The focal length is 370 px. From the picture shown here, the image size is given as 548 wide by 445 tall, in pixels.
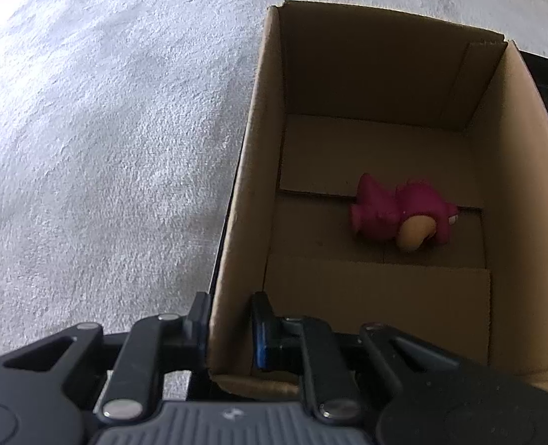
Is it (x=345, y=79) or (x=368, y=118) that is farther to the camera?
(x=368, y=118)

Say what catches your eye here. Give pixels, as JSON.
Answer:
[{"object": "cardboard box", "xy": [251, 179]}]

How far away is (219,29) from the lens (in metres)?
0.338

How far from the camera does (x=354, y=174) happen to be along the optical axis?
0.751ft

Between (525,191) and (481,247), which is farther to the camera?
(481,247)

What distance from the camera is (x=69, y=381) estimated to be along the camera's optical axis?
61 millimetres

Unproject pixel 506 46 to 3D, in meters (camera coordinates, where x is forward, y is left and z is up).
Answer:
(0.176, -0.148, 0.105)

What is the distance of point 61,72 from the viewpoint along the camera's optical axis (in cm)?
33.7

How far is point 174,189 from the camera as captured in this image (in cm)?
23.9

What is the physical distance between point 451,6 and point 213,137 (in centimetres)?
33.5

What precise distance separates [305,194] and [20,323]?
0.216 meters

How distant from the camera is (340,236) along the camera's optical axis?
212 millimetres

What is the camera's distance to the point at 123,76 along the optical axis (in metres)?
0.311

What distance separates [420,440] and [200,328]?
0.068 metres

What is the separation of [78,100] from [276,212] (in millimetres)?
230

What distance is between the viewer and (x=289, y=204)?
22.2cm

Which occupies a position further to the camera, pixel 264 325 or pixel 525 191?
pixel 525 191

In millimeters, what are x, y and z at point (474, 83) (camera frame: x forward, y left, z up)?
(201, -131, 87)
